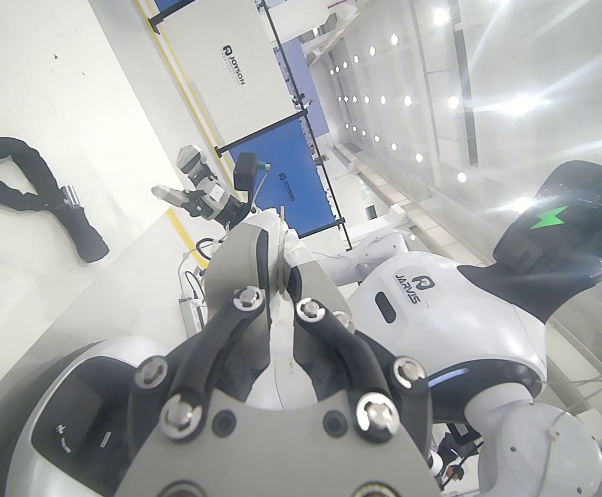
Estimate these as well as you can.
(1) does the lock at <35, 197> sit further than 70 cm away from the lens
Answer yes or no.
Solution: no
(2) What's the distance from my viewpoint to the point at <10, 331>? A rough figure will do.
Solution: 29 cm
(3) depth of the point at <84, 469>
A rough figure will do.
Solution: 56 cm
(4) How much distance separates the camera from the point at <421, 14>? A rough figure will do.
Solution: 470 cm
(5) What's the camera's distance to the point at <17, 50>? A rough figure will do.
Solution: 37 cm
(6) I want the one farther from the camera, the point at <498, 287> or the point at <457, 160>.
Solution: the point at <457, 160>
